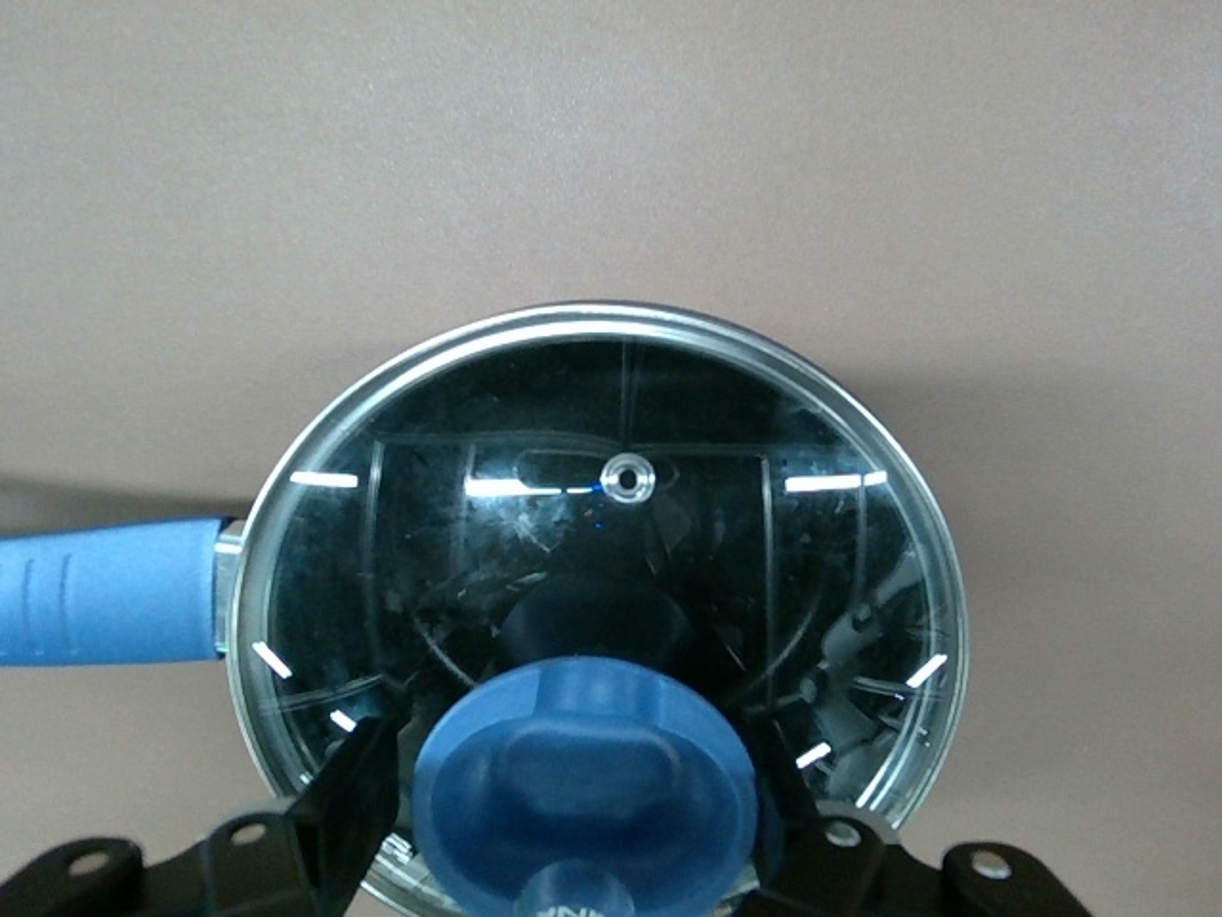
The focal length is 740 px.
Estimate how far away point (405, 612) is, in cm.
16.8
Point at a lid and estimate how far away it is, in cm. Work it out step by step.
Location: (638, 486)
Endpoints: (230, 663), (941, 521)
Apparent size = √((941 - 230)² + (663 - 521)²) = 725 px
True size ≈ 16.9 cm
Depth = focal length × true size / apparent size = 740 × 16.9 / 725 = 17.2 cm
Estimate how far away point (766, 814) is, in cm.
12.4
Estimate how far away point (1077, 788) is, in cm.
28.5
